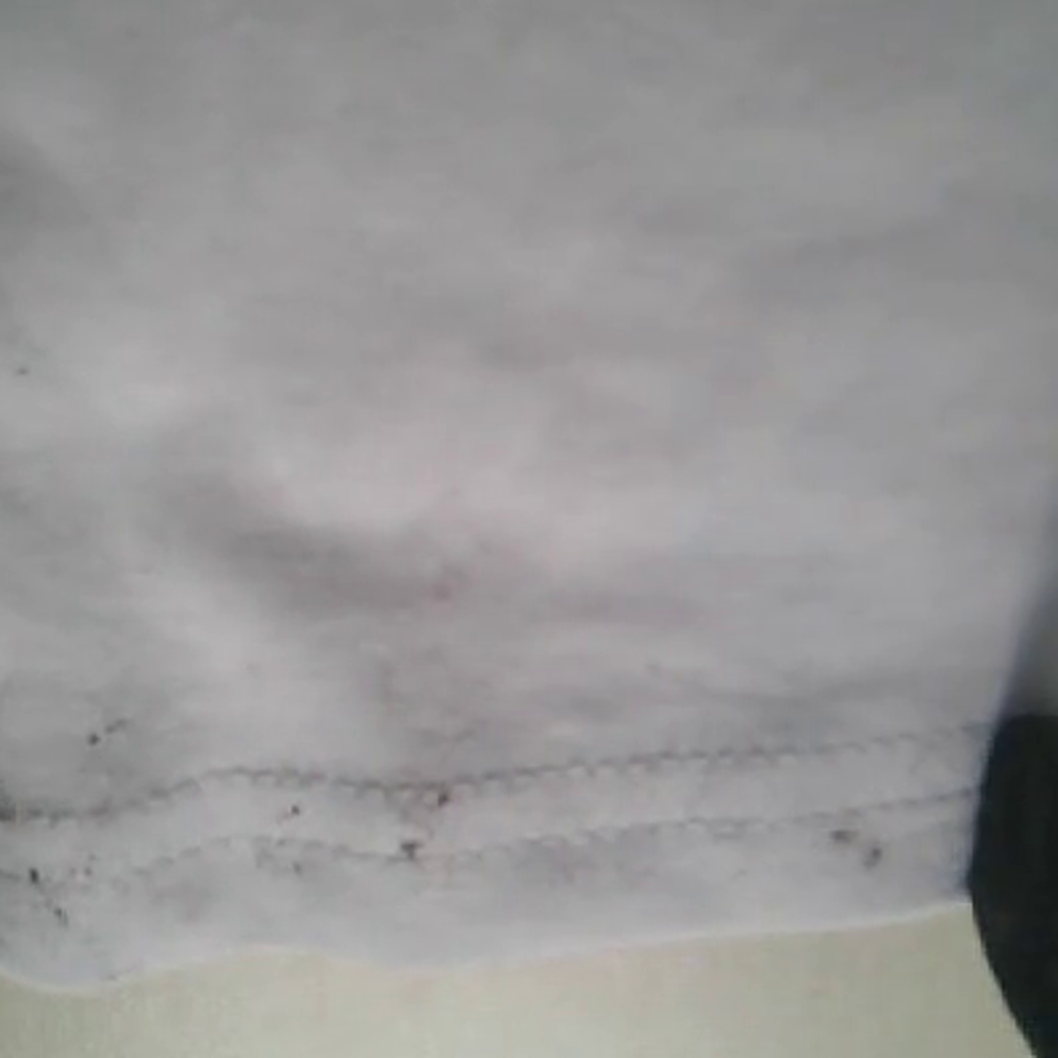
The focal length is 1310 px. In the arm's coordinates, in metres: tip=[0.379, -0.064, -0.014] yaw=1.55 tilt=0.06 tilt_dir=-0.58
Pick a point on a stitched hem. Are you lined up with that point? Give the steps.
Stitched hem: at (460, 837)
Spot straight below the gripper: (473, 804)
Offset right in the picture: about -0.001 m
Offset up in the picture: about -0.003 m
Picture right, in the arm's axes = (cos(yaw), sin(yaw)) = (cos(1.55), sin(1.55)) = (0.021, 1.000)
Picture up, in the arm's axes = (-sin(yaw), cos(yaw)) = (-1.000, 0.021)
Move = offset right * picture right + offset up * picture up = -0.001 * (0.021, 1.000) + (-0.003) * (-1.000, 0.021) = (0.003, -0.001) m
Goal = tip + move = (0.379, -0.064) + (0.003, -0.001) = (0.382, -0.065) m
Distance to move = sqrt(0.003^2 + (-0.001)^2) = 0.003 m
Lined up (within 0.02 m)? 0.003 < 0.02, so yes
